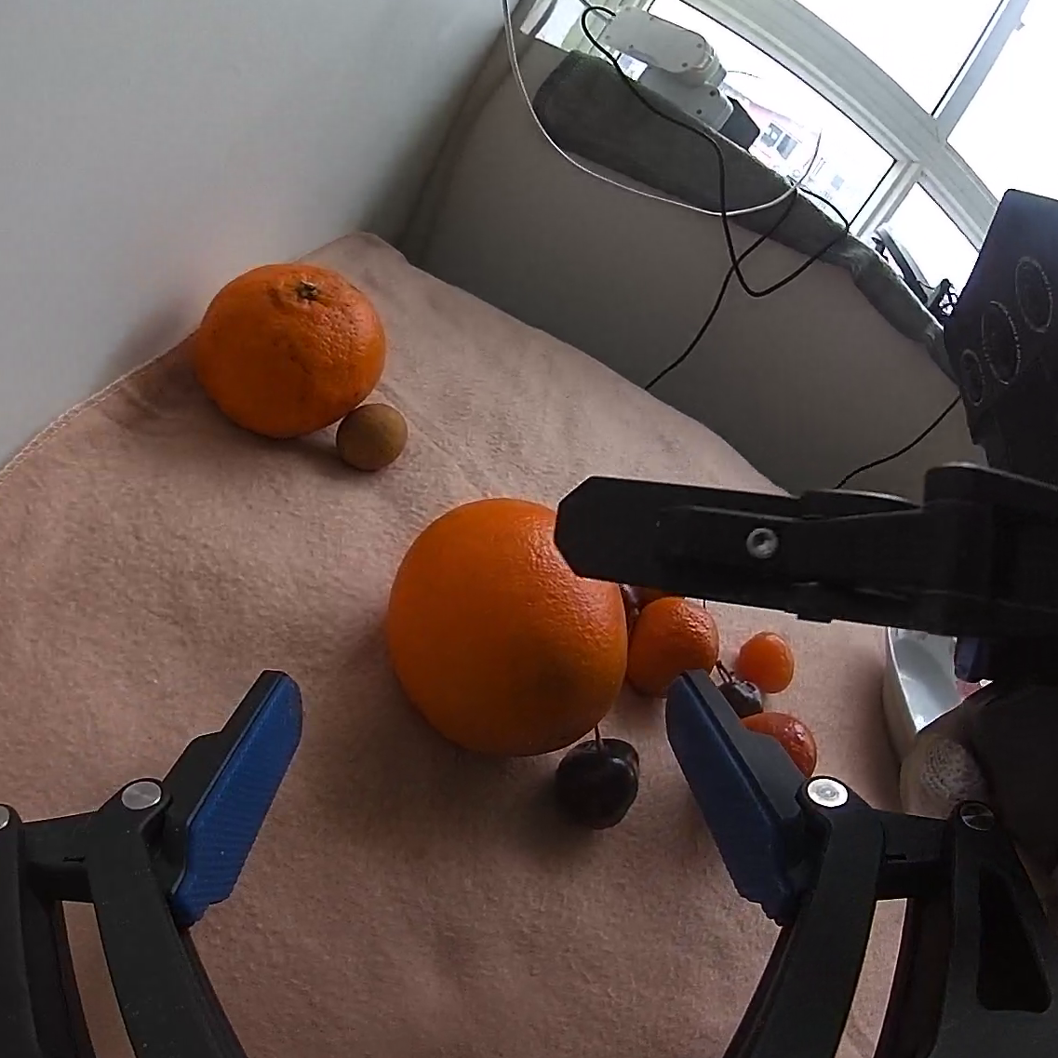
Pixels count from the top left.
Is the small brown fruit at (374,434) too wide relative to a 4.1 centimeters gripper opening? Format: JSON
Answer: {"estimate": false}
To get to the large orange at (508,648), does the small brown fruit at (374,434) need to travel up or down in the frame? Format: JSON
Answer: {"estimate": "down"}
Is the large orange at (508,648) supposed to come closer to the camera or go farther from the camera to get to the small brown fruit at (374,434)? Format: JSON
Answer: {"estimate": "farther"}
